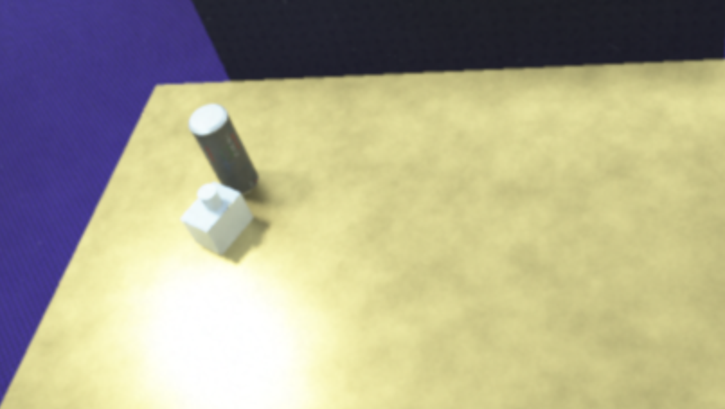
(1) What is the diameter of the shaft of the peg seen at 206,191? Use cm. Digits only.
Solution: 2.5
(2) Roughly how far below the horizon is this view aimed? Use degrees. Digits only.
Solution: 48
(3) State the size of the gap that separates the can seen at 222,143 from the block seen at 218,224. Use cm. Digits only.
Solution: 1.5
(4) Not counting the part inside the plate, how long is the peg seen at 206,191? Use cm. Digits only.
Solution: 2.6
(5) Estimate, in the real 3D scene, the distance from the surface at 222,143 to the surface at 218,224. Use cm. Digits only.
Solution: 10.5
